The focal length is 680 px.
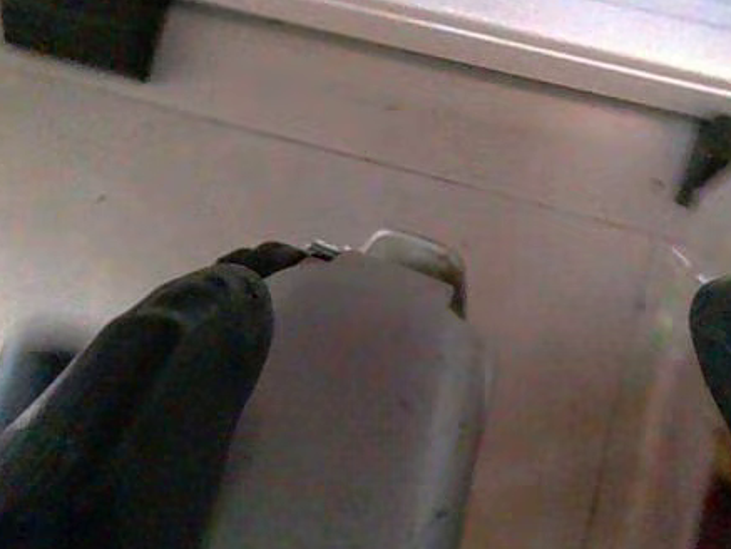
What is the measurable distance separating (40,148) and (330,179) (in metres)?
0.219

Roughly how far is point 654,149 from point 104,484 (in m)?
0.464

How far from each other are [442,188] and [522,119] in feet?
0.246

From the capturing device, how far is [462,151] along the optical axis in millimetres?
475

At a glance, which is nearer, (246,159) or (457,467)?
(457,467)

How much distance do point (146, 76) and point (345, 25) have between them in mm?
155

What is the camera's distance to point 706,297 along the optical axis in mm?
94

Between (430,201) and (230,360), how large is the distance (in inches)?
15.71

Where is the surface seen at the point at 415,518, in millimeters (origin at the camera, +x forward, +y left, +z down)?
(104, -8, 37)

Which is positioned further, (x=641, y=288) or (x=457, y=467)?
(x=641, y=288)

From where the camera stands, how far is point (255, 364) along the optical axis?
98 millimetres

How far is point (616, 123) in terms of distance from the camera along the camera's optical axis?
457mm

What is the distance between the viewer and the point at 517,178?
470 mm

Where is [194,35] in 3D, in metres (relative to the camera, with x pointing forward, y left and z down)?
(0.502, 0.124, -0.175)

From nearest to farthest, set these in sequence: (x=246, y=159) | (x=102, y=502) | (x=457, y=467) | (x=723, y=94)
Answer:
(x=102, y=502) < (x=457, y=467) < (x=723, y=94) < (x=246, y=159)

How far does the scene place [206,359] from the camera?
0.270 feet

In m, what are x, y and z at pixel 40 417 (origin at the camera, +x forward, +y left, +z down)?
(0.068, 0.030, 0.013)

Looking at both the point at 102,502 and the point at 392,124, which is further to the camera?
the point at 392,124

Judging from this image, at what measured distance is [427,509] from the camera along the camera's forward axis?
107mm

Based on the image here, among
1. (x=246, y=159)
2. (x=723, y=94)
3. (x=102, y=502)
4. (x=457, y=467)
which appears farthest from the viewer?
(x=246, y=159)

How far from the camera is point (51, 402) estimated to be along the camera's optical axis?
69 mm

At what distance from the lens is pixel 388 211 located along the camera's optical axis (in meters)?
0.483

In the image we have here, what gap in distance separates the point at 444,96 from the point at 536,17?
0.090 meters
